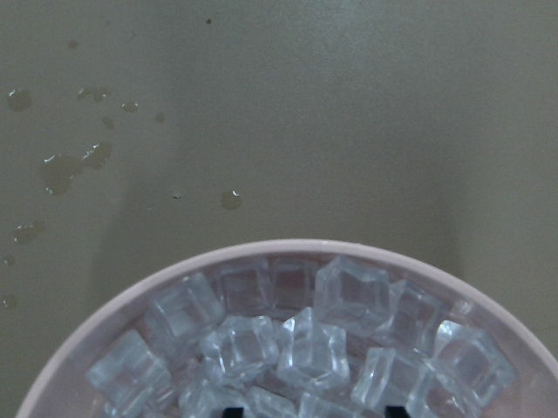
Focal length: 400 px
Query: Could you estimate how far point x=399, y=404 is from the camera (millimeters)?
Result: approx. 159 mm
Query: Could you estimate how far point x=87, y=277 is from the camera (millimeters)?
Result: approx. 222 mm
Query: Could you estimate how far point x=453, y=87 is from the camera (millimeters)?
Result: approx. 215 mm
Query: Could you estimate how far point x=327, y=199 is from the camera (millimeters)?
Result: approx. 218 mm
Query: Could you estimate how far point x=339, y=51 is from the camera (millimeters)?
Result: approx. 215 mm
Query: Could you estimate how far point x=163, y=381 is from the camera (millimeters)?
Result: approx. 159 mm
